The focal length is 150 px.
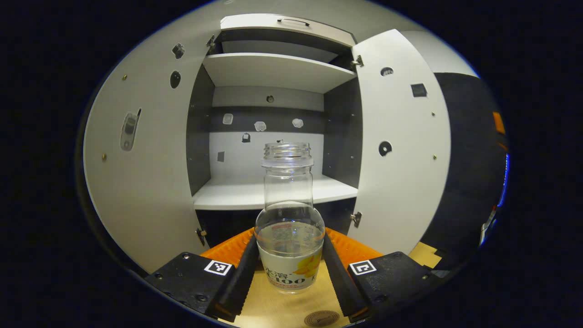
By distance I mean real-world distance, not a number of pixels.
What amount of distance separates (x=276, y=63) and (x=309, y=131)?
1.126ft

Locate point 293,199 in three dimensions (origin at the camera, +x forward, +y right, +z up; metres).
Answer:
(0.099, 0.001, -0.026)

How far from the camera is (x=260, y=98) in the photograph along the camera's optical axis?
1.705ft

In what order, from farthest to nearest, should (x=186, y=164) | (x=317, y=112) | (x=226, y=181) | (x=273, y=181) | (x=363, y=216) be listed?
1. (x=317, y=112)
2. (x=226, y=181)
3. (x=363, y=216)
4. (x=186, y=164)
5. (x=273, y=181)

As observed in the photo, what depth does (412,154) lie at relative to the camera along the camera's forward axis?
21.8cm

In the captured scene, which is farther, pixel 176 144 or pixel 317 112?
pixel 317 112

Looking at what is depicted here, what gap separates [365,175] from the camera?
1.187 ft

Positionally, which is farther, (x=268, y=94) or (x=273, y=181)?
(x=268, y=94)

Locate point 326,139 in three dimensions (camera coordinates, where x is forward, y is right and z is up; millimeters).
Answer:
(597, 151, 128)

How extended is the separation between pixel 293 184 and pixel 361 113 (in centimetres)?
39.4

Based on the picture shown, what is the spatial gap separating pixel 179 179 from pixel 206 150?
10.51 inches

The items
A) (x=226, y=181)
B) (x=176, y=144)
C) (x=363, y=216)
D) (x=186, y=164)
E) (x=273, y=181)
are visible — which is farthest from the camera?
(x=226, y=181)

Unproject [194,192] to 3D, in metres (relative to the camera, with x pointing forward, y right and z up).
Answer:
(0.328, -0.261, -0.080)

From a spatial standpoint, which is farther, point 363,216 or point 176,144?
point 363,216

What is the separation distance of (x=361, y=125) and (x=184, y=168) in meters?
0.475

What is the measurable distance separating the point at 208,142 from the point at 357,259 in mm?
569

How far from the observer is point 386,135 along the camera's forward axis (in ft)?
0.937

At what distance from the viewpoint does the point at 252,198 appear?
1.125ft

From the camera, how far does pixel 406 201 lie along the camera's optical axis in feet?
0.750

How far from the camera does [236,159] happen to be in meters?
0.534

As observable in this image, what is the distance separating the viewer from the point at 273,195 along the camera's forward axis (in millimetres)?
101

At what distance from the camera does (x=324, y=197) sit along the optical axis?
0.363 metres

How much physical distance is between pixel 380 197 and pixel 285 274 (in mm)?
308
